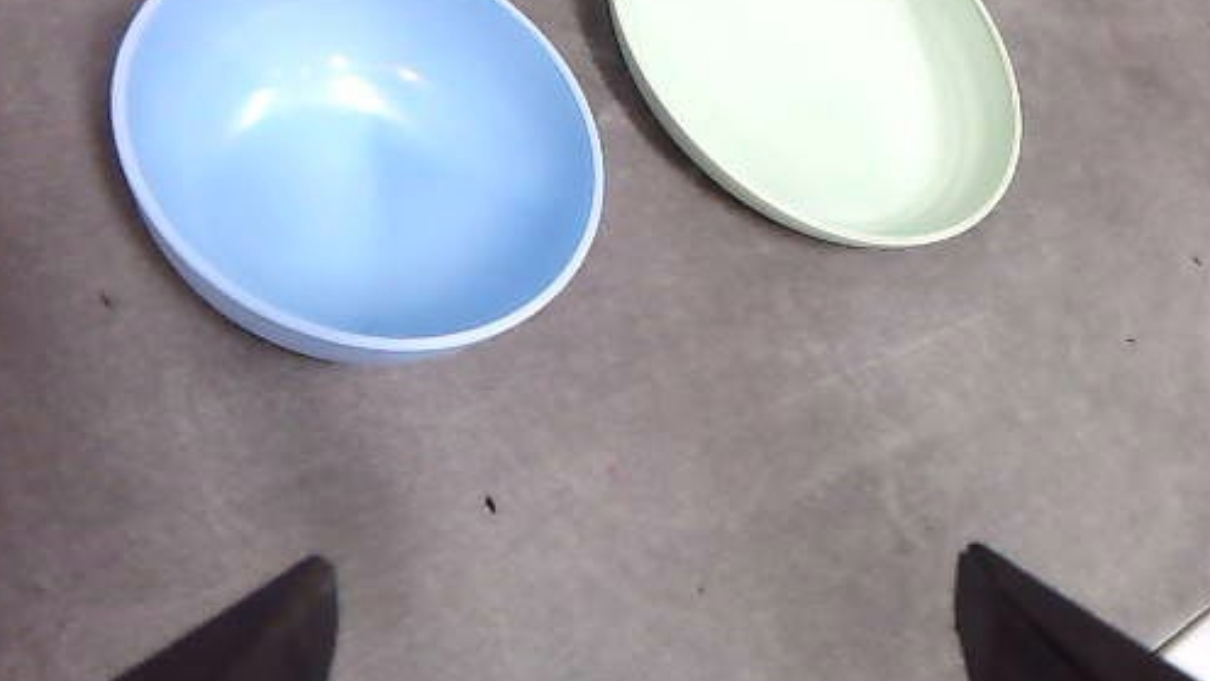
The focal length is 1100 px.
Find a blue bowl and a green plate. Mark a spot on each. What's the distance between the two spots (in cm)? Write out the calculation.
Blue bowl: at (357, 145), depth ≈ 36.0 cm
Green plate: at (808, 45), depth ≈ 48.9 cm
Difference across the image ≈ 17.7 cm
Depth difference = 48.9 - 36.0 = 12.9 cm
Total distance = sqrt(difference across the image^2 + depth difference^2) = sqrt(17.7^2 + 12.9^2) = 21.9 cm
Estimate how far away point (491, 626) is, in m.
0.325
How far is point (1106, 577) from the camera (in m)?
0.440
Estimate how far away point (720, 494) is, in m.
0.378
